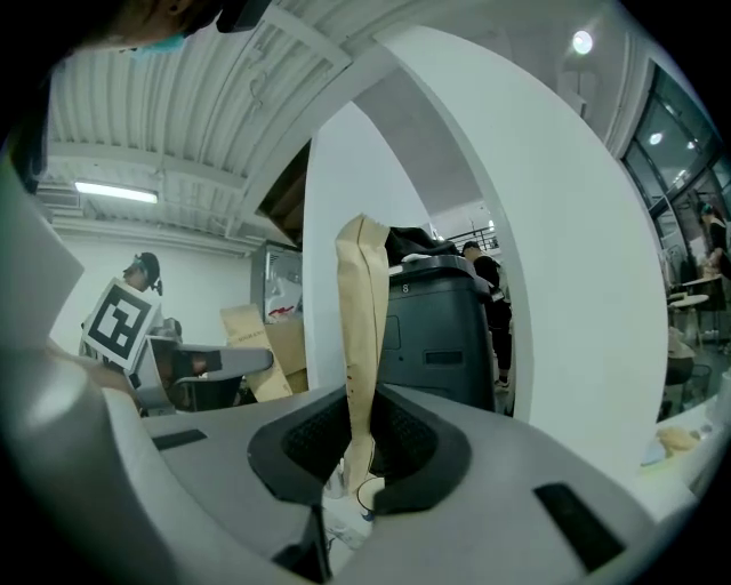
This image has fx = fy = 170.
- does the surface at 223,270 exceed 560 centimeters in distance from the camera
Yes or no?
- no
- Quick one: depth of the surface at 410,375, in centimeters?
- 55.4 centimeters
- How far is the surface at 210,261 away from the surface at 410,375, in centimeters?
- 334.0 centimeters
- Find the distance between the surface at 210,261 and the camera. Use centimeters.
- 224.6 centimeters
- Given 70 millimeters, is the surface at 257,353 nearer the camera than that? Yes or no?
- no
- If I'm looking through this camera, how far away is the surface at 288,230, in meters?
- 2.162 meters
